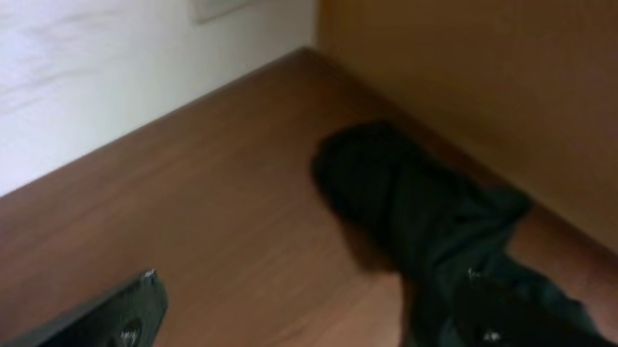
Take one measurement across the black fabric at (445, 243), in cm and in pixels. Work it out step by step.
Real span ≈ 18.0 cm
Edges: (399, 270), (527, 199)
Span in the image = sqrt((527 - 399)^2 + (270 - 199)^2) = 146 px
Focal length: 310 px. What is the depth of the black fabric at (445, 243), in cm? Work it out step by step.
Depth = focal length * real span / span in the image = 310 * 18.0 / 146 = 38.2 cm
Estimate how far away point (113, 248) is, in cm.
40.9
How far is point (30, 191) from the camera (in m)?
0.457
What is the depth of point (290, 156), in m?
0.502
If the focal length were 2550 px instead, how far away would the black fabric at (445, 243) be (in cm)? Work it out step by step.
Depth = focal length * real span / span in the image = 2550 * 18.0 / 146 = 314.4 cm
